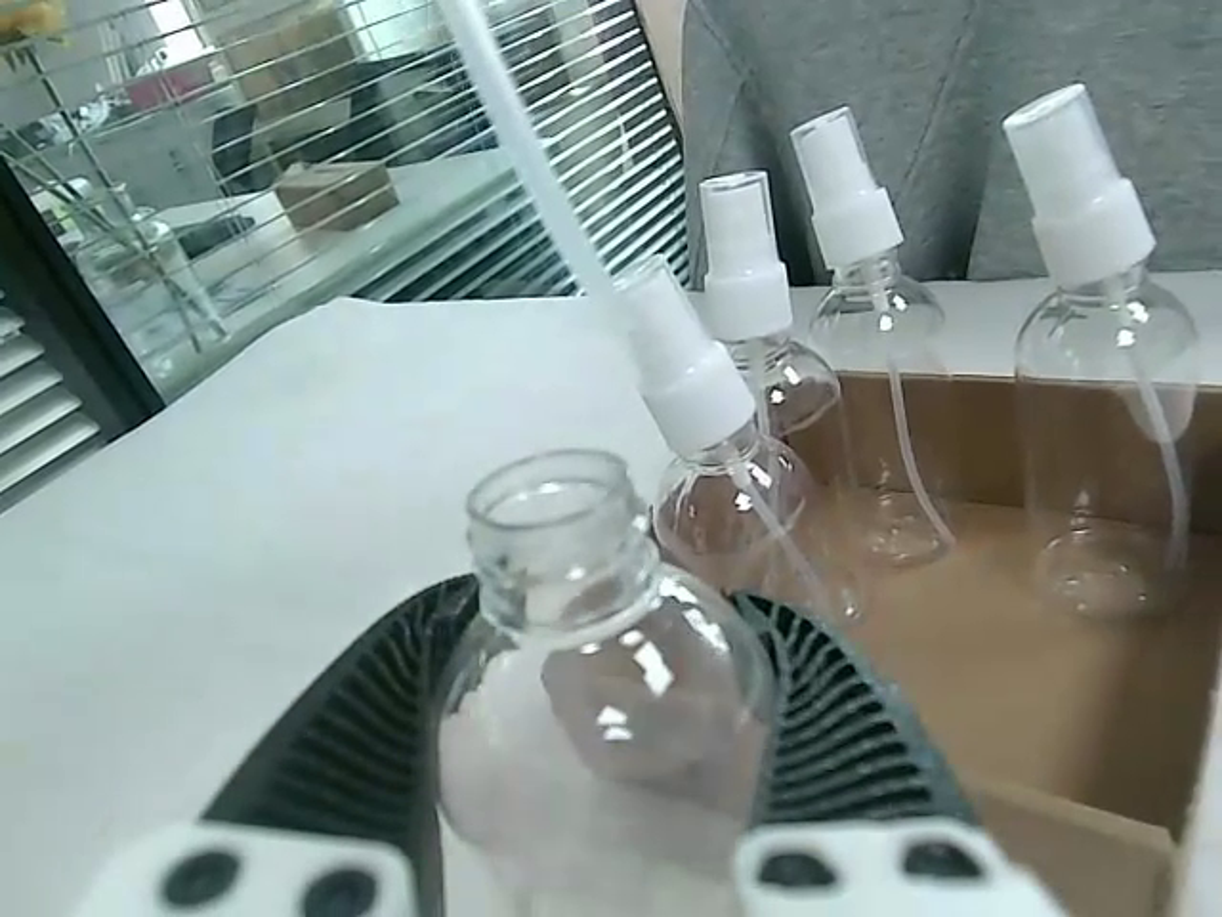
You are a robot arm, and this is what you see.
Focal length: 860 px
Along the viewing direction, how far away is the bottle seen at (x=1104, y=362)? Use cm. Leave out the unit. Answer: 21.0
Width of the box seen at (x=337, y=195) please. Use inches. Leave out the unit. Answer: 2.6
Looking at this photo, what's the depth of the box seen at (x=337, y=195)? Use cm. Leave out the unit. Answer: 90.8
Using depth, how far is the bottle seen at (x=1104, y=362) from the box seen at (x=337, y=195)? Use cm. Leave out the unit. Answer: 85.5
